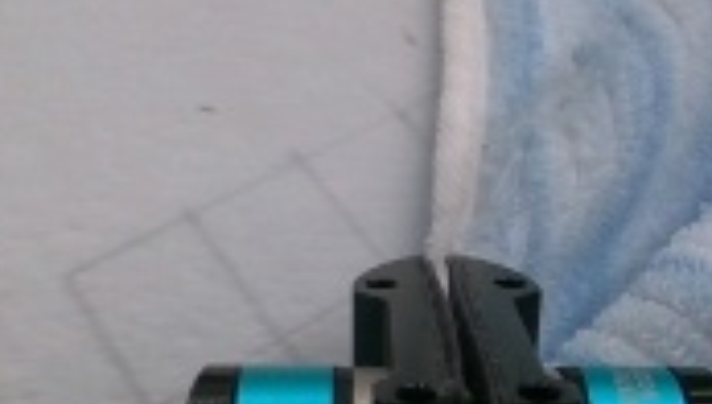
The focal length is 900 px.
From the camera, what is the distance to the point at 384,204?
13.9 cm

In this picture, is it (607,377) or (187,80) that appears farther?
(187,80)

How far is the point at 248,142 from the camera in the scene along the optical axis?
0.143 meters

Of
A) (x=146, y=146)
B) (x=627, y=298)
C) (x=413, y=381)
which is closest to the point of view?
(x=413, y=381)

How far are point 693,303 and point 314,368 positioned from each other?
5.5 cm

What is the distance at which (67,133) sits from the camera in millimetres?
139

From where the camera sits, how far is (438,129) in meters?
0.148

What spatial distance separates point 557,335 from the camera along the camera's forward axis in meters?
0.118

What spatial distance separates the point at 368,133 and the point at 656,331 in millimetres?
57

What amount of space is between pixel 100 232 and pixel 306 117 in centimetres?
3.9

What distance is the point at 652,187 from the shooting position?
5.62 inches

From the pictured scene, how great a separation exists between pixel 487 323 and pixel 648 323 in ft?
0.110

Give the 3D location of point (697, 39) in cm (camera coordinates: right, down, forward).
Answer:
(6.3, -3.0, 16.9)

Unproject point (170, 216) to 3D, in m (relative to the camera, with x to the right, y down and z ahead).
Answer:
(-0.027, 0.002, 0.133)

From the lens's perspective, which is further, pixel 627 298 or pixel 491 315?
pixel 627 298

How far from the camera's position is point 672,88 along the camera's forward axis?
0.522 feet

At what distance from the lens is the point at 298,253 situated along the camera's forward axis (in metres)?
0.131

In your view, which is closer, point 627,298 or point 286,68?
point 627,298

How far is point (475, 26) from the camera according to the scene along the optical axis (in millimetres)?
164

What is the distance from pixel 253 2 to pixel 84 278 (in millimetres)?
62

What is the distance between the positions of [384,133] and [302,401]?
73 mm

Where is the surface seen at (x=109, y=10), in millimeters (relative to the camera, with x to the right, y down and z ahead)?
(-42, -32, 156)

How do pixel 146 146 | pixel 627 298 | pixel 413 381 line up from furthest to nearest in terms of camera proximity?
pixel 146 146 → pixel 627 298 → pixel 413 381
